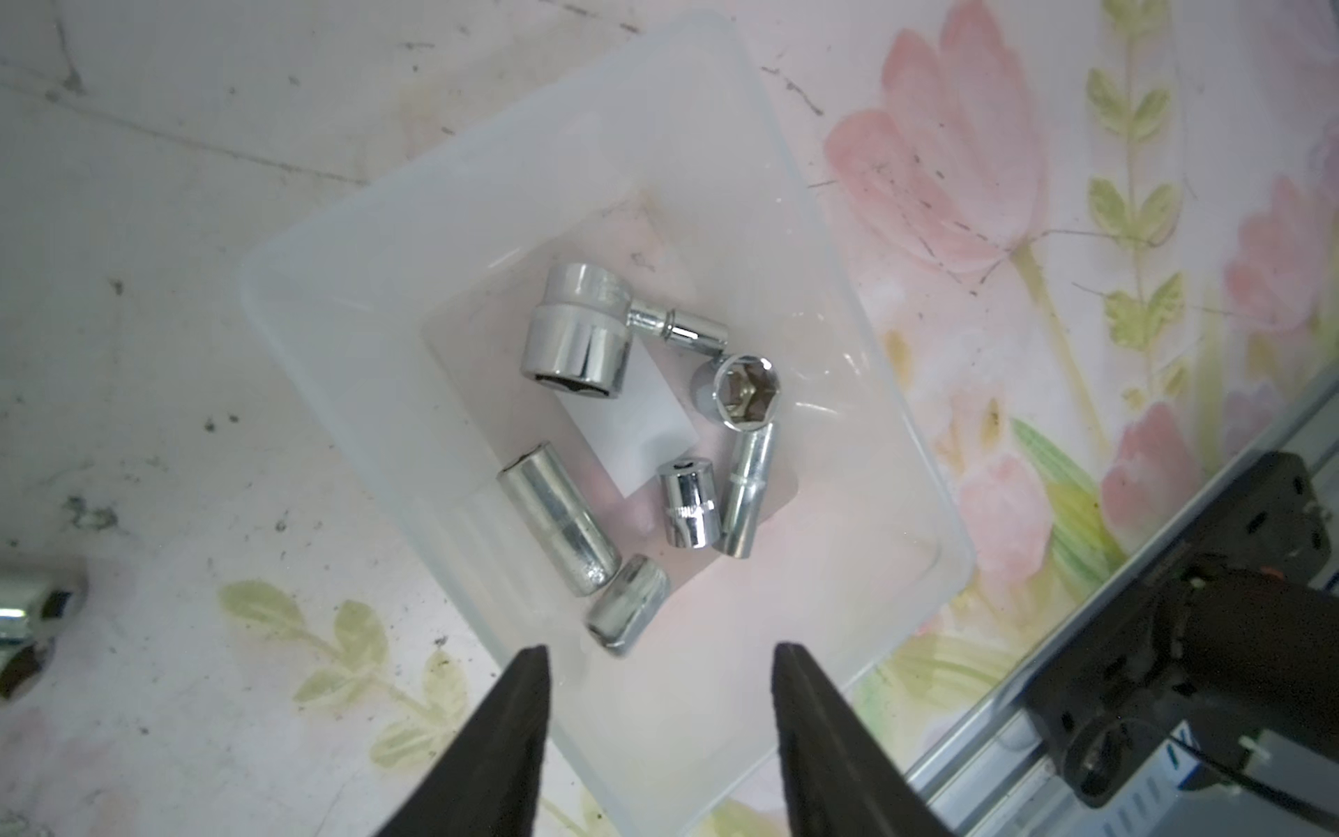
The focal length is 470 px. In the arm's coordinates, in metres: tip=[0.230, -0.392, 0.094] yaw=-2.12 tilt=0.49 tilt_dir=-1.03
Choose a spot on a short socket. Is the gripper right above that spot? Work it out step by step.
Short socket: pixel (685, 478)
Spot straight below the gripper: (615, 563)
Error right in the picture ≈ 0.024 m
Error up in the picture ≈ 0.025 m
Picture right, in the arm's axes = (cos(yaw), sin(yaw)) = (cos(-2.12), sin(-2.12)) = (-0.522, -0.853)
Picture up, in the arm's axes = (-sin(yaw), cos(yaw)) = (0.853, -0.522)
Move = error right · picture right + error up · picture up = 0.024 · (-0.522, -0.853) + 0.025 · (0.853, -0.522) = (0.009, -0.034) m
Target = tip + move = (0.230, -0.392) + (0.009, -0.034) = (0.239, -0.426) m
Length of the move = √(0.009² + (-0.034)²) = 0.035 m
Lined up (within 0.02 m)? 0.035 ≥ 0.02, so no
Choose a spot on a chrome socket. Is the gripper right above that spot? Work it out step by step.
Chrome socket: pixel (634, 597)
Spot straight below the gripper: (615, 563)
Error right in the picture ≈ 0.006 m
Error up in the picture ≈ -0.010 m
Picture right, in the arm's axes = (cos(yaw), sin(yaw)) = (cos(-2.12), sin(-2.12)) = (-0.522, -0.853)
Picture up, in the arm's axes = (-sin(yaw), cos(yaw)) = (0.853, -0.522)
Move = error right · picture right + error up · picture up = 0.006 · (-0.522, -0.853) + (-0.010) · (0.853, -0.522) = (-0.012, 0.000) m
Target = tip + move = (0.230, -0.392) + (-0.012, 0.000) = (0.218, -0.392) m
Length of the move = √((-0.012)² + 0.000²) = 0.012 m
Lined up (within 0.02 m)? 0.012 < 0.02, so yes
